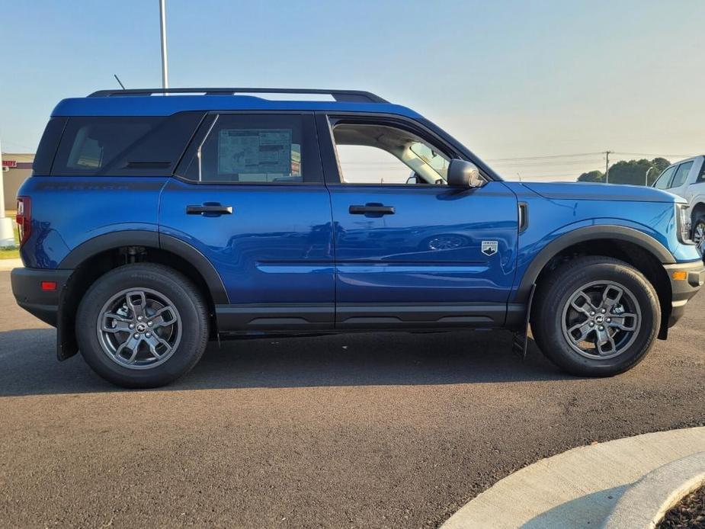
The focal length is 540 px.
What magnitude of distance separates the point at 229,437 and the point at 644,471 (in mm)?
2128

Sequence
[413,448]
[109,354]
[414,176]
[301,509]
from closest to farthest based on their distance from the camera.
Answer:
[301,509] → [413,448] → [109,354] → [414,176]

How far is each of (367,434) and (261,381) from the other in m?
1.22

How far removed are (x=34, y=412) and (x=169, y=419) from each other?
35.4 inches

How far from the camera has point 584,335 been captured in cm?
402

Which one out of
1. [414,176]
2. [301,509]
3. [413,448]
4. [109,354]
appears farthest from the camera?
[414,176]

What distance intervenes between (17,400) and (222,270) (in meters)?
1.60

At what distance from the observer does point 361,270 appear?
3855 mm

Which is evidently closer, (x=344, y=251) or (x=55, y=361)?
(x=344, y=251)

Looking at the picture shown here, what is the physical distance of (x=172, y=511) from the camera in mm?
2324

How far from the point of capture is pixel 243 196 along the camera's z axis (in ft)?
12.5

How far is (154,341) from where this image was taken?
12.6 feet

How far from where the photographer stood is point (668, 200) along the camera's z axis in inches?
159

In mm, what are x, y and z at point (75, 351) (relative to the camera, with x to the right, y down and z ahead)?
(-2030, 638, 3980)

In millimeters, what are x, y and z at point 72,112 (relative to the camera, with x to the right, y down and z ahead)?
(-1992, -1083, 3875)

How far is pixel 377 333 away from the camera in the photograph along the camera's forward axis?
555 cm

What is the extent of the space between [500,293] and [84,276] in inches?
119

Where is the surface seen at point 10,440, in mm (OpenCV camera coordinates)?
(-1897, 978, 3016)

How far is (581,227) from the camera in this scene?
3920 mm

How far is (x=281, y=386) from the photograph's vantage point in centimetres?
391

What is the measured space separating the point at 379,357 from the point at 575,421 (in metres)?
1.77

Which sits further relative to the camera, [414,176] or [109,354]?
[414,176]

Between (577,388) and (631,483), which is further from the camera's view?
(577,388)
